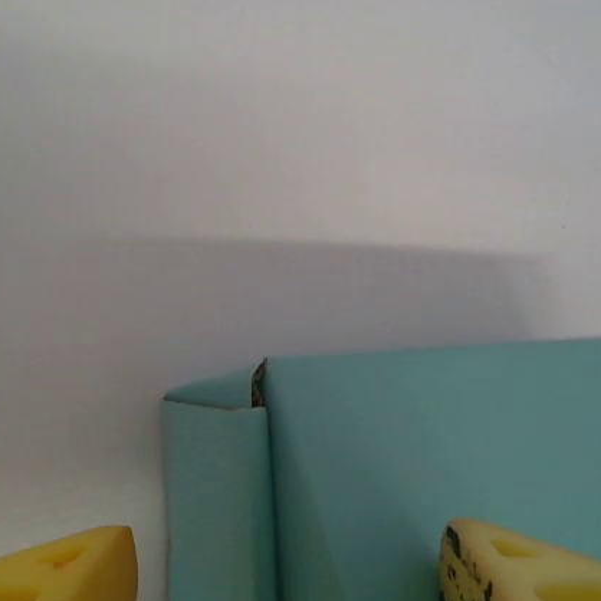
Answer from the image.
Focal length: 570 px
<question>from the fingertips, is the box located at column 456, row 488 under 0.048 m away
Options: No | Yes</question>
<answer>Yes</answer>
